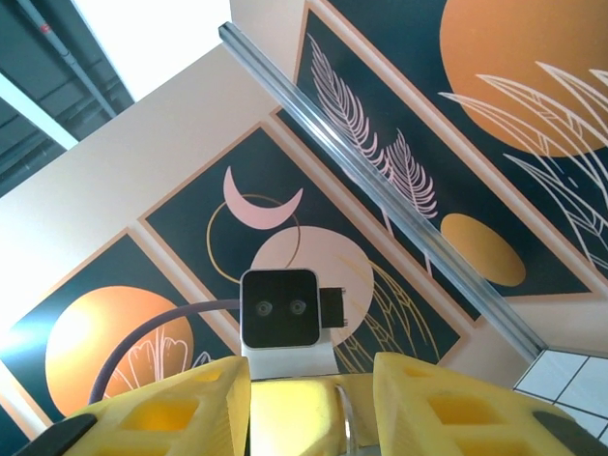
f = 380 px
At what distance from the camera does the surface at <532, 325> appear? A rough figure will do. roughly 749 mm
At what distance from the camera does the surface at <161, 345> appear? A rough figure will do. roughly 708 mm
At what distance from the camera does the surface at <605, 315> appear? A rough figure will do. roughly 566 mm
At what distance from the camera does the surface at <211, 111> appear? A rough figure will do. roughly 811 mm
